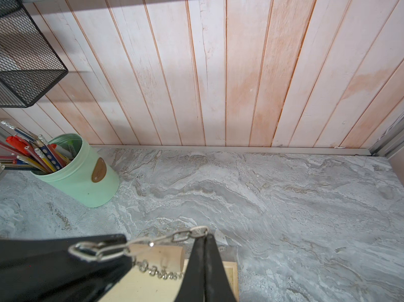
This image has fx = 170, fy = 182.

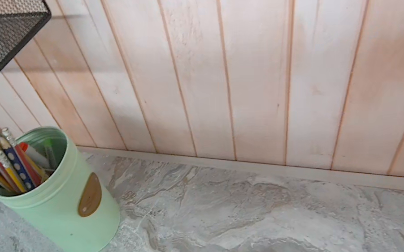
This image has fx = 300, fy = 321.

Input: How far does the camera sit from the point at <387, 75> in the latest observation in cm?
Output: 33.5
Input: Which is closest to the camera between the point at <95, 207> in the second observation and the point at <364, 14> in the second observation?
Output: point at <364, 14> in the second observation
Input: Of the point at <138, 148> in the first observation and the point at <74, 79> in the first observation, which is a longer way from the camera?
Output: point at <138, 148> in the first observation
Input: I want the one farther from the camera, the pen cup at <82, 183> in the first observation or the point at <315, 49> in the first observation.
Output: pen cup at <82, 183> in the first observation
